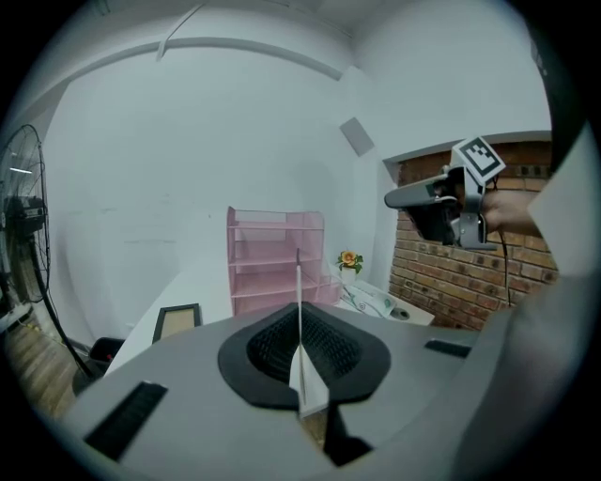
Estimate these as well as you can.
Question: How far back from the lens is pixel [361, 243] (centimetres)? Roughly is fine. Answer in a sentence.
Answer: The z-distance from the camera to pixel [361, 243] is 84cm.

Question: In this picture, how far from the camera is pixel [399, 198] (centimetres)? Roughly is fine. Answer in a sentence.
Answer: From the viewpoint of this photo, pixel [399, 198] is 19cm away.

Question: depth from camera for pixel [327, 213]
Use centimetres. Roughly is fine. Answer in a sentence.
Answer: Looking through the camera, pixel [327, 213] is about 78cm away.

Question: Are the camera and pixel [351, 228] separated by more than 40cm? Reply YES or NO.
Answer: YES

Question: Kindly provide the distance between pixel [351, 228] and pixel [327, 213]. Use centimetres. Roughly is fine. Answer in a sentence.
Answer: Pixel [327, 213] lies at a distance from pixel [351, 228] of about 20cm.

Question: Is pixel [223, 297] less than 80cm away from where the picture was taken? Reply YES or NO.
Answer: YES

